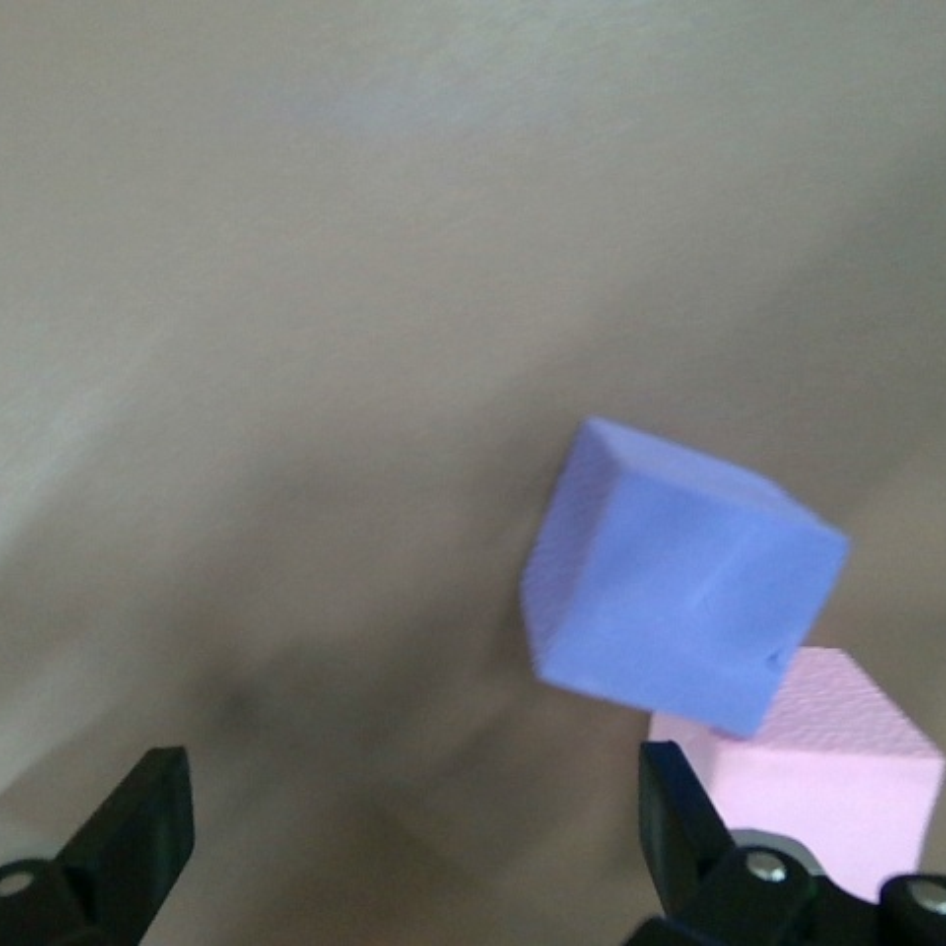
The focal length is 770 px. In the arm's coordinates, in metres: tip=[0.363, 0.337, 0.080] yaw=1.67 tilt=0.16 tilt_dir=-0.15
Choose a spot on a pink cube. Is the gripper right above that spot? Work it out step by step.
Pink cube: pixel (838, 773)
Where the gripper would land: (442, 586)
Offset right in the image ≈ 0.104 m
Offset up in the image ≈ -0.024 m
Image right, in the arm's axes = (cos(yaw), sin(yaw)) = (cos(1.67), sin(1.67)) = (-0.099, 0.995)
Image up, in the arm's axes = (-sin(yaw), cos(yaw)) = (-0.995, -0.099)
Move = offset right · image right + offset up · image up = 0.104 · (-0.099, 0.995) + (-0.024) · (-0.995, -0.099) = (0.014, 0.106) m
New position = tip + move = (0.363, 0.337) + (0.014, 0.106) = (0.377, 0.443) m
Length of the move = √(0.014² + 0.106²) = 0.107 m
Lined up (within 0.02 m)? 0.107 ≥ 0.02, so no
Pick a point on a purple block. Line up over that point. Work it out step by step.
Purple block: pixel (680, 580)
Where the gripper would land: (442, 586)
Offset right in the image ≈ 0.061 m
Offset up in the image ≈ 0.028 m
Image right, in the arm's axes = (cos(yaw), sin(yaw)) = (cos(1.67), sin(1.67)) = (-0.099, 0.995)
Image up, in the arm's axes = (-sin(yaw), cos(yaw)) = (-0.995, -0.099)
Move = offset right · image right + offset up · image up = 0.061 · (-0.099, 0.995) + 0.028 · (-0.995, -0.099) = (-0.034, 0.058) m
New position = tip + move = (0.363, 0.337) + (-0.034, 0.058) = (0.329, 0.395) m
Length of the move = √((-0.034)² + 0.058²) = 0.067 m
Lined up to begin with (within 0.02 m)? 0.067 ≥ 0.02, so no
